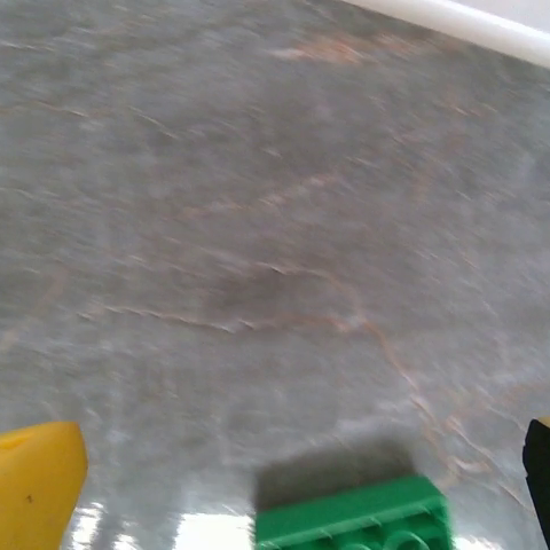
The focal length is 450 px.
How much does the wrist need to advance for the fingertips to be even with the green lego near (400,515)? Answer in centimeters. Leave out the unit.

2.9

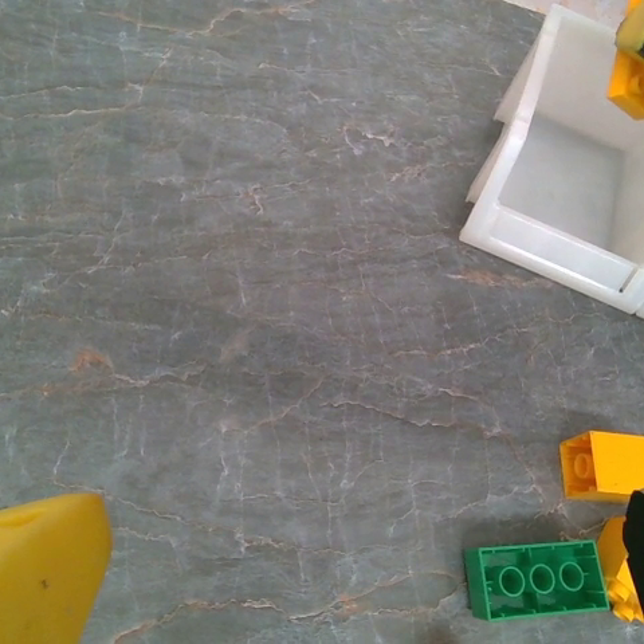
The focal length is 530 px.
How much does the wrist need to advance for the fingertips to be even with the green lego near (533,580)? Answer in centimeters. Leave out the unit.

11.2

